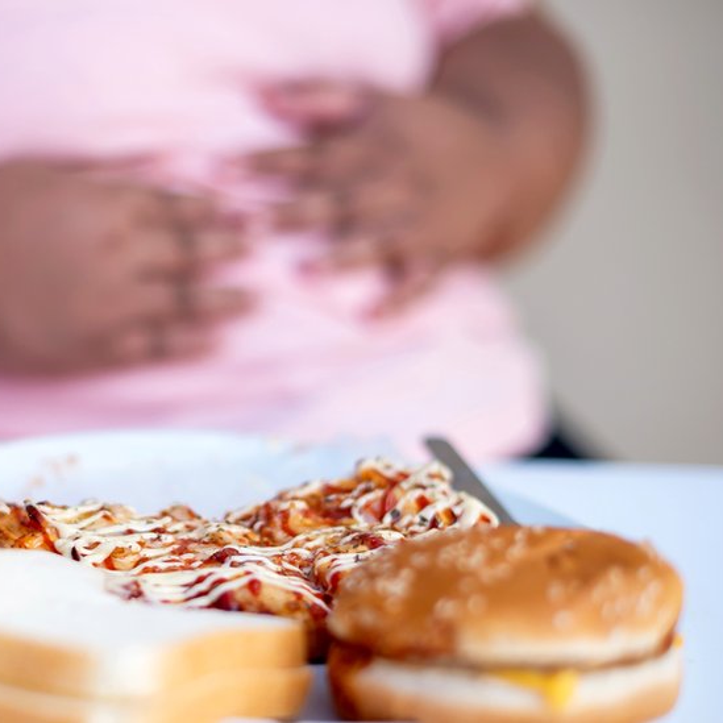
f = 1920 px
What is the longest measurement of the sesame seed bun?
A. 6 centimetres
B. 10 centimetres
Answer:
B. 10 centimetres
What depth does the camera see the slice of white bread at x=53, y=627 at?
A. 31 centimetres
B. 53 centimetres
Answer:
B. 53 centimetres
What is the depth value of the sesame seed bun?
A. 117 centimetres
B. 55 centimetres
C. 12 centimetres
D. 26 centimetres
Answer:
B. 55 centimetres
